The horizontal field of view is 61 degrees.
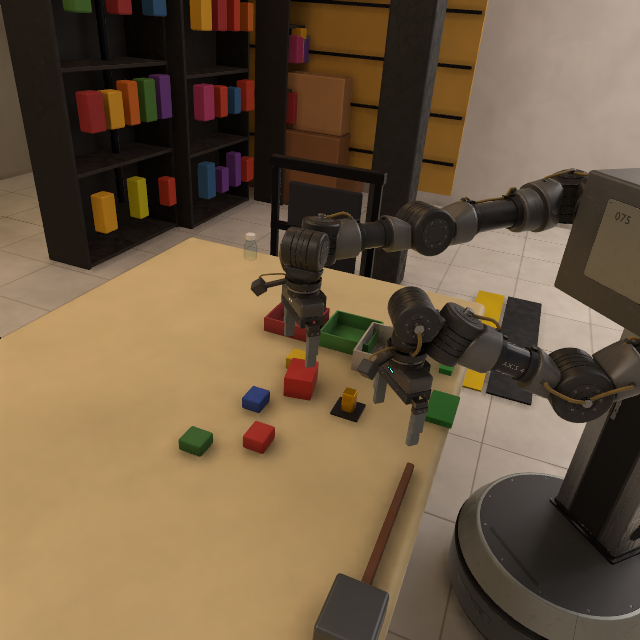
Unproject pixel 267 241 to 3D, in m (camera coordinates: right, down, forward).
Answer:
(-0.383, -0.572, 3.930)

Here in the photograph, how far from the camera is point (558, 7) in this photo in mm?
4017

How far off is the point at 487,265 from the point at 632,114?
1722mm

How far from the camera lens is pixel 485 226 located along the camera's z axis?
3.775 feet

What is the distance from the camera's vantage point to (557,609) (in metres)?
1.30

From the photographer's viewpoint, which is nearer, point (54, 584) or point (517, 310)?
point (54, 584)

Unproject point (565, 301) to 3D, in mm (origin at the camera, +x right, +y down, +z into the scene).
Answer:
(1543, -116, 3391)

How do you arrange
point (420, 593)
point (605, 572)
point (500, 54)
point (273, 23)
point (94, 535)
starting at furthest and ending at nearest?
point (500, 54)
point (273, 23)
point (420, 593)
point (605, 572)
point (94, 535)

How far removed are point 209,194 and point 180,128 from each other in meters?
0.49

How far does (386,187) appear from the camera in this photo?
3033 millimetres

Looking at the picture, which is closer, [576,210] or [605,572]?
[576,210]

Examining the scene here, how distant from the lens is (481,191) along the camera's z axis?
4.80 metres

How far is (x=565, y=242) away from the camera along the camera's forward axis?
4.36 metres

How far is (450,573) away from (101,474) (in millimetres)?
1100

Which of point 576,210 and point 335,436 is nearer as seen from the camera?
point 335,436

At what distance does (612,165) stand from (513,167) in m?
0.75

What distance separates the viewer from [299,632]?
719 mm

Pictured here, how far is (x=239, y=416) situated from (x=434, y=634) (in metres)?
0.91

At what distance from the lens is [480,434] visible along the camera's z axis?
2225mm

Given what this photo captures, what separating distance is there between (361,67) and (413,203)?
3552 mm

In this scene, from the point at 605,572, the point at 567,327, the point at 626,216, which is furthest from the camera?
the point at 567,327

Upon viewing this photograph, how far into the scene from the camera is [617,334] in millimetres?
3059

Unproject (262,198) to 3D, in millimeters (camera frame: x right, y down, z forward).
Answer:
(-502, -1061, 4713)
